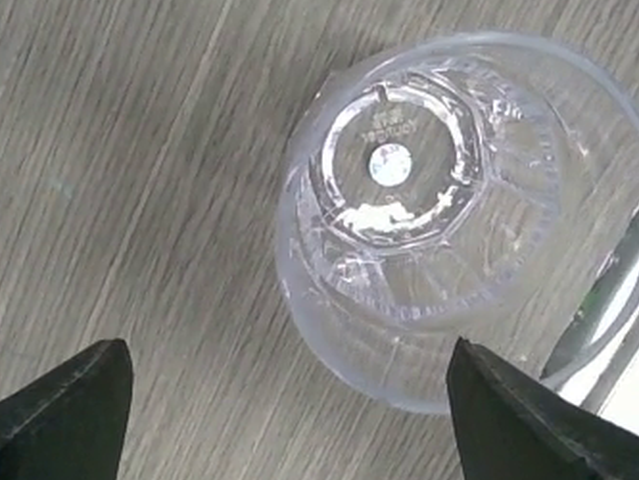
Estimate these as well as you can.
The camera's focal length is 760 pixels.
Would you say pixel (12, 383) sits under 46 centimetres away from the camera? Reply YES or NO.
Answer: YES.
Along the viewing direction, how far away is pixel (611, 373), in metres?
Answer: About 0.275 metres.
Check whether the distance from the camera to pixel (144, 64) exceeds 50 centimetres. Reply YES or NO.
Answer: NO.
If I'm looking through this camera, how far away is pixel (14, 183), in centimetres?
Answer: It's about 23.3 centimetres away.
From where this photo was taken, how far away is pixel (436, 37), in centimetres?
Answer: Looks like 23.3 centimetres.
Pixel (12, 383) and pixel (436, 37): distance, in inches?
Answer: 7.1 inches
